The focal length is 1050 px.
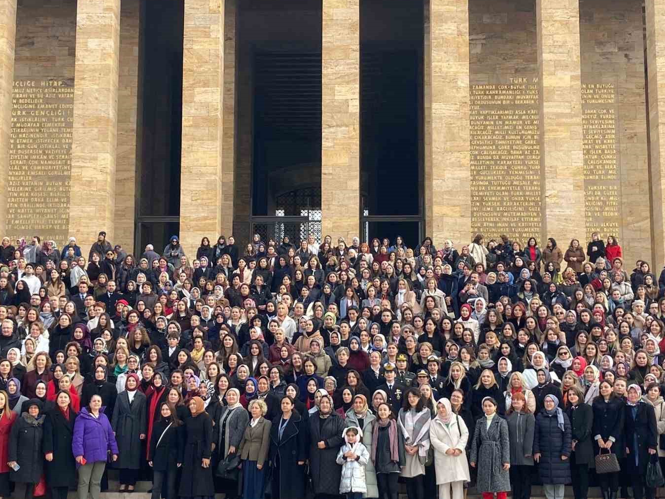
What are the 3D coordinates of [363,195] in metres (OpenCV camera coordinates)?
(1.06, -1.86, 36.08)

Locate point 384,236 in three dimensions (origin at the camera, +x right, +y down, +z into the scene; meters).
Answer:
(1.77, -0.45, 36.06)

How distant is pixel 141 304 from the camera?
1765 centimetres

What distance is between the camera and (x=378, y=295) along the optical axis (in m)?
18.8

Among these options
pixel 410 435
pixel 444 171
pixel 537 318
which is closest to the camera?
pixel 410 435

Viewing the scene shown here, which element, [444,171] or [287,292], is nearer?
[287,292]

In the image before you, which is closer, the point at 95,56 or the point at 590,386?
the point at 590,386

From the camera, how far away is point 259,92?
120ft

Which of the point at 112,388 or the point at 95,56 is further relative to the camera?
the point at 95,56

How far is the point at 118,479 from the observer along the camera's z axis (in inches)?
593

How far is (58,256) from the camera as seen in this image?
21.1 meters

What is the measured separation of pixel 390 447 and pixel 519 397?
189 centimetres

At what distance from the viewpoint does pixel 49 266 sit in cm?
1923

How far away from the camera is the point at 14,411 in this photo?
46.1ft

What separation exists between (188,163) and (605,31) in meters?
13.2

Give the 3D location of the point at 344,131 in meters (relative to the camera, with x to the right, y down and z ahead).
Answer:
(0.30, -2.88, 25.83)

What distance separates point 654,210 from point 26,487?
1735 centimetres

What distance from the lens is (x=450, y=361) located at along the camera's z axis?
15.3 metres

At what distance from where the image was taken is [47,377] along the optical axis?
14578 millimetres

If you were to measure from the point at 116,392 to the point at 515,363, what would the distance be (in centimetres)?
576

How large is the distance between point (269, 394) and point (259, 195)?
23.6 m

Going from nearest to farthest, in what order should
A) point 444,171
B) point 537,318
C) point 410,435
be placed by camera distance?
point 410,435
point 537,318
point 444,171

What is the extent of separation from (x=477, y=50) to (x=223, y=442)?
19.2 meters
